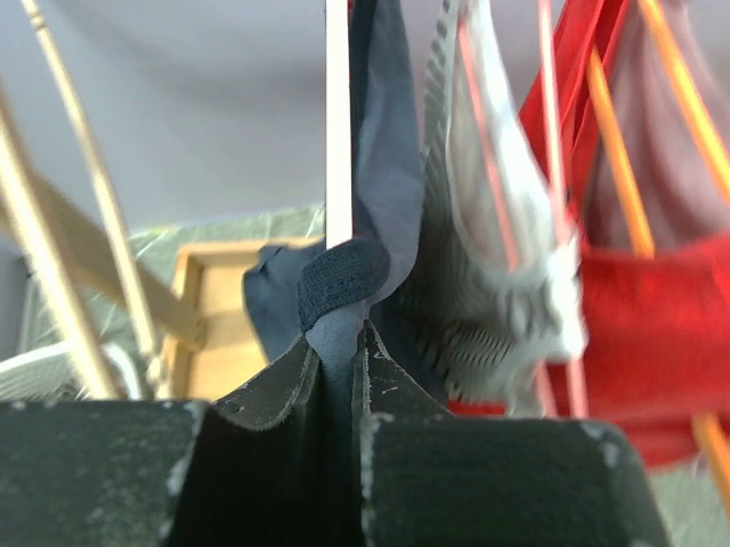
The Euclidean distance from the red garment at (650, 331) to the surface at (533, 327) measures 53 mm.
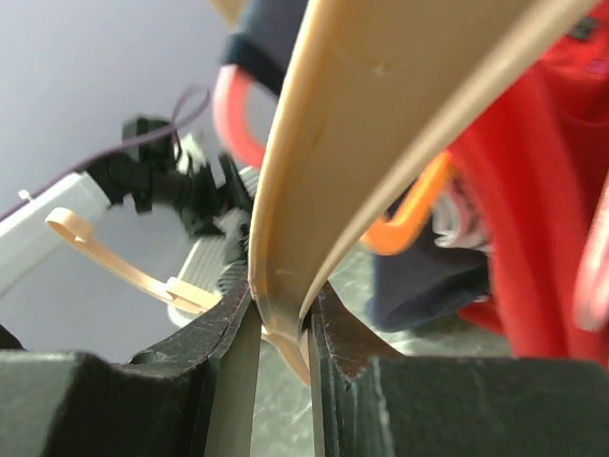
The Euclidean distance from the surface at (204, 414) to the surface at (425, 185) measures 134 mm.
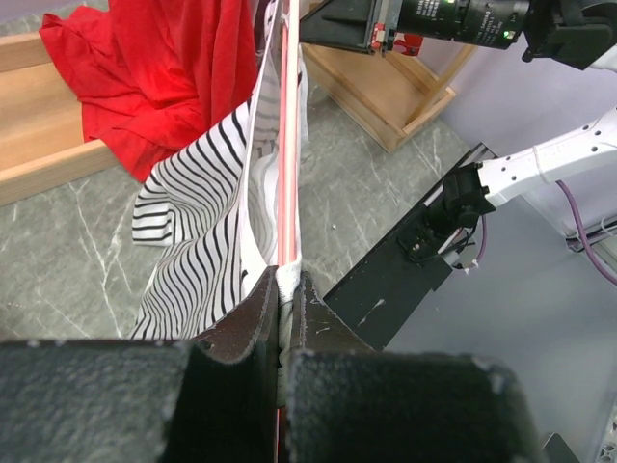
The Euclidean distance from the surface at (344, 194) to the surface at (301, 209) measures 95 mm.
